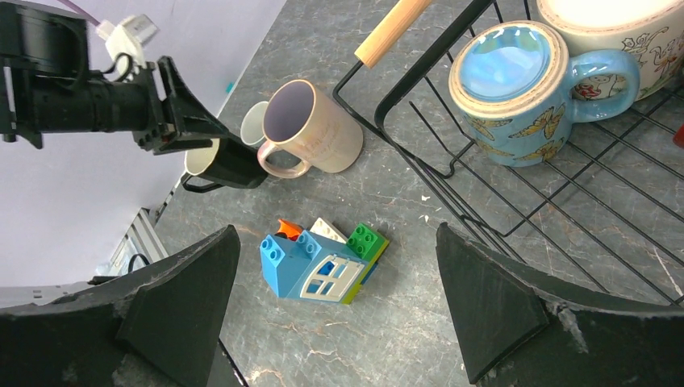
the black mug located at (x=224, y=163) L-R distance from jaws (centimeters; positive means left):
16.9
fingers to the cream mug located at (x=312, y=131) forward along the tool axis (centimeters):
23.4
the dish rack located at (x=577, y=214) distance (gripper tips) (centimeters):
28.0
left or right from the jaws to the cream mug located at (x=312, y=131):
left
